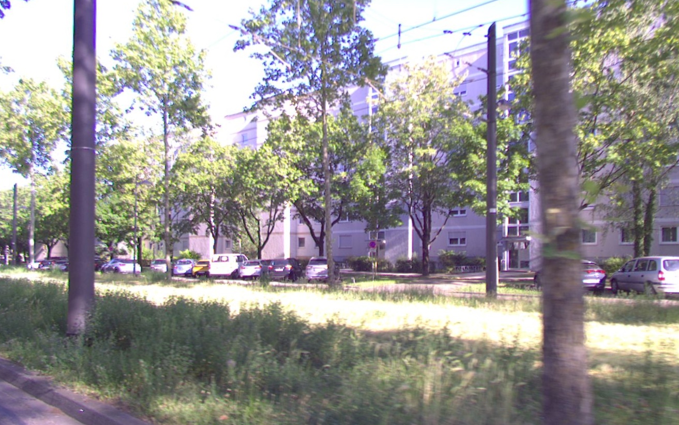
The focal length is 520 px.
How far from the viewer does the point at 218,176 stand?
4564 cm

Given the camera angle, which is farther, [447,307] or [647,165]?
[647,165]

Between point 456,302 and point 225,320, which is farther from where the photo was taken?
point 456,302

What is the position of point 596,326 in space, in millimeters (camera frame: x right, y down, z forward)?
(4993, 2137, 9633)

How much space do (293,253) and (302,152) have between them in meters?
24.7

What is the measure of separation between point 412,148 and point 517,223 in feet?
46.5

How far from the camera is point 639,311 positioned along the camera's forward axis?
34.8 ft

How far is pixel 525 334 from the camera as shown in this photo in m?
8.45

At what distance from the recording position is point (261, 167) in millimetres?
38805

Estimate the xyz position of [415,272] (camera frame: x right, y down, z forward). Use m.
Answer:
(6.23, 4.72, 41.49)

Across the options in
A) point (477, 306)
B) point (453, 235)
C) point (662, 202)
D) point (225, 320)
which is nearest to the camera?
point (225, 320)

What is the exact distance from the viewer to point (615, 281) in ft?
72.3

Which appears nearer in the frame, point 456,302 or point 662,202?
point 456,302

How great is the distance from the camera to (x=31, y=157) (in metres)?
46.1

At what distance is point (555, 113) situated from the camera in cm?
276

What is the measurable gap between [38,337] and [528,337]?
7745 mm

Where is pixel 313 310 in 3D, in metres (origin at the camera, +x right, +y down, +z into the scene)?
(-0.61, 2.33, 12.52)

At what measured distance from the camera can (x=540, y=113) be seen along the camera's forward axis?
112 inches

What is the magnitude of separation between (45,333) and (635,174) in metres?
28.2

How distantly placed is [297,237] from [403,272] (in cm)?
2265

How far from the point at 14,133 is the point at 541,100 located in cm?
5536

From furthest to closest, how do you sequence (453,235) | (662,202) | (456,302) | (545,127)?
(453,235) → (662,202) → (456,302) → (545,127)

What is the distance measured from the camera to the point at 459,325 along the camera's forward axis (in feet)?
31.9
